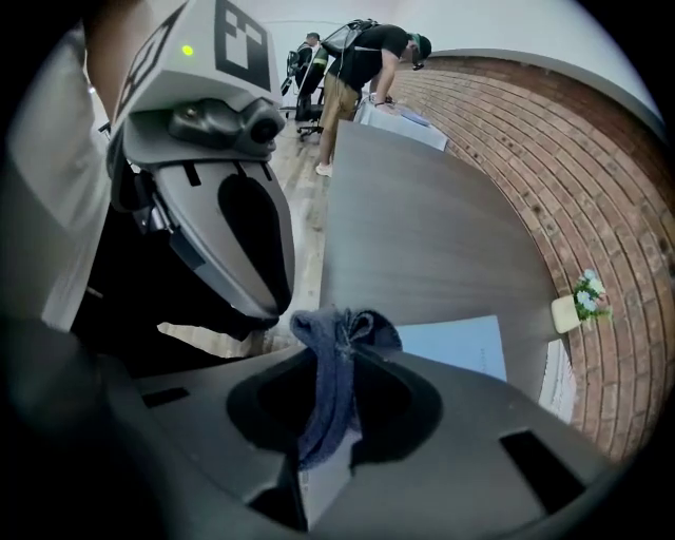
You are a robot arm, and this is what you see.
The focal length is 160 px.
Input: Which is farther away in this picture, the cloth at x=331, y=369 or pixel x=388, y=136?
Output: Pixel x=388, y=136.
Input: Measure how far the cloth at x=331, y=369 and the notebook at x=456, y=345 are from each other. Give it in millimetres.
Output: Approx. 165 mm.
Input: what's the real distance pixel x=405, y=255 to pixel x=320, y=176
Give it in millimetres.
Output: Approx. 1668 mm.
